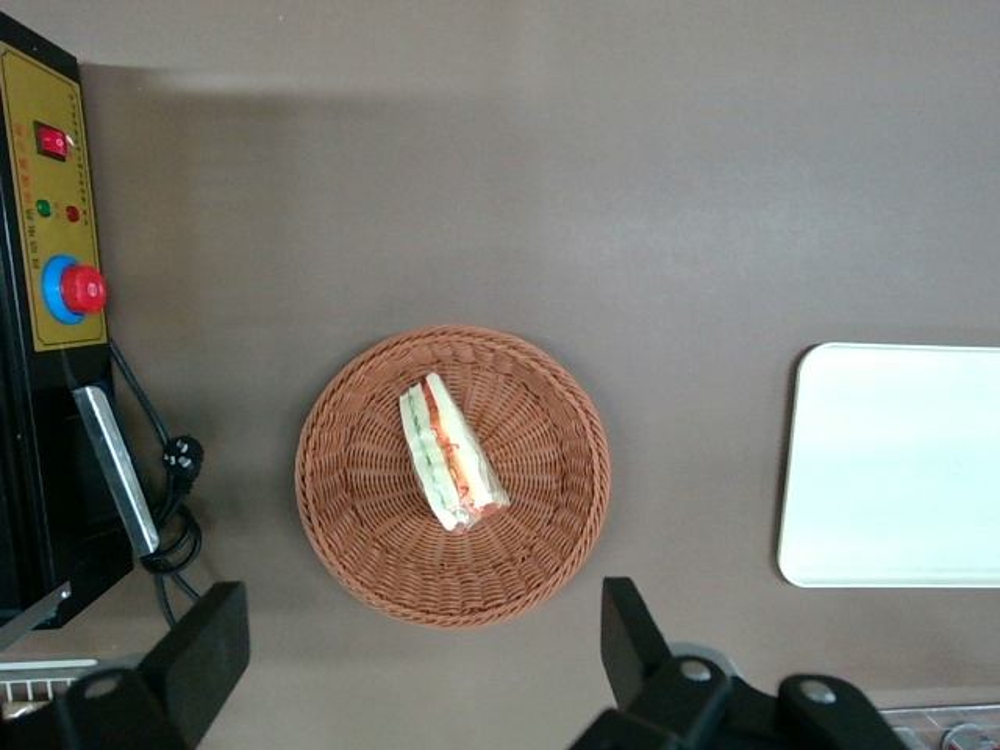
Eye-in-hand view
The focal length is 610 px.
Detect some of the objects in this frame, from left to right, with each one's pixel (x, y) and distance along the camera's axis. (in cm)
- black control box: [60, 521]; 49.1 cm
- round wicker basket: [364, 514]; 60.8 cm
- wrapped sandwich: [461, 488]; 50.4 cm
- white rectangular tray: [892, 477]; 64.2 cm

